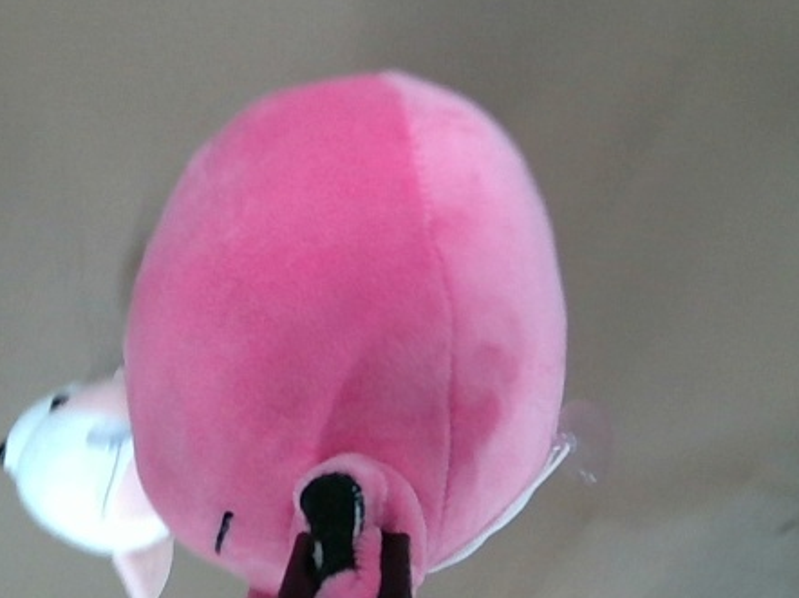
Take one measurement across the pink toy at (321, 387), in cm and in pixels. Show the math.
Actual size ≈ 13.0 cm
Edge pixels: (203, 556), (501, 131)
Size in pixels = √((501 − 203)² + (556 − 131)²) = 519 px
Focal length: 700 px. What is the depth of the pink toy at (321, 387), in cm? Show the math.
Depth = focal length × actual size / size in pixels = 700 × 13.0 / 519 = 17.5 cm
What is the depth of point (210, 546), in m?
0.165
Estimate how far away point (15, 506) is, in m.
0.578
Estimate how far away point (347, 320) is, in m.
0.165
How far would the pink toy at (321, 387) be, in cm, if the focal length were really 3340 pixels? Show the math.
Depth = focal length × actual size / size in pixels = 3340 × 13.0 / 519 = 83.7 cm
